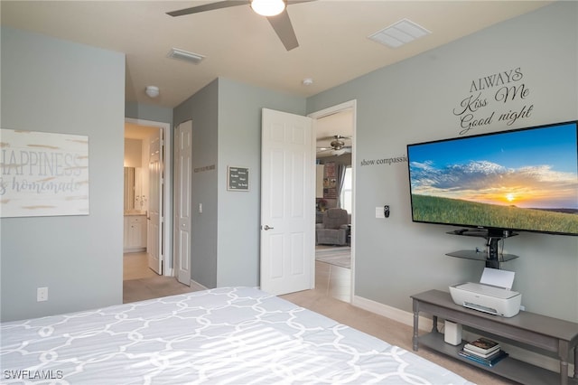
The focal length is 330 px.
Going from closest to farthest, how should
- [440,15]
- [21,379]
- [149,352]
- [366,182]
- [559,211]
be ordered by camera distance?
[21,379], [149,352], [559,211], [440,15], [366,182]

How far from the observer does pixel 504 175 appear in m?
2.42

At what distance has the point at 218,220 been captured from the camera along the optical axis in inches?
155

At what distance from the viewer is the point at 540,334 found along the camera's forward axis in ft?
6.80

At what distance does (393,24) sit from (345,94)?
1.38 m

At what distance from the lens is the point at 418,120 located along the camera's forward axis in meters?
3.29

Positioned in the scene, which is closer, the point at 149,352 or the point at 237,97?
the point at 149,352

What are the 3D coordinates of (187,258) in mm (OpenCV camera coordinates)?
(-1470, 947, 4766)

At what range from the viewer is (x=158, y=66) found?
361 cm

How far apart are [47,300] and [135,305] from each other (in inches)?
62.9

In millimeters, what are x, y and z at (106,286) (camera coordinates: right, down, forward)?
(-1761, 909, 3172)

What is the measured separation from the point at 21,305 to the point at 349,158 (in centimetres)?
843

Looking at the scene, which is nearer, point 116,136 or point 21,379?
point 21,379

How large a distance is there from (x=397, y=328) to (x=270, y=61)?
9.87ft

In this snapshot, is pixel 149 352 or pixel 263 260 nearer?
pixel 149 352

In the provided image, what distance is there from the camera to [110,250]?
3.20 m

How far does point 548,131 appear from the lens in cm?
219

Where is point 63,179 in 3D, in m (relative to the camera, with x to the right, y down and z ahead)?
(-2.03, -0.12, 2.97)

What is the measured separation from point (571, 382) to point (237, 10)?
3.47m

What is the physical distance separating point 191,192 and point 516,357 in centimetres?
402

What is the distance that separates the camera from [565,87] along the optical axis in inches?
93.2

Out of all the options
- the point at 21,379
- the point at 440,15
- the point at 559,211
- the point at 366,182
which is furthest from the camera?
the point at 366,182

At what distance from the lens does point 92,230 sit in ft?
10.2
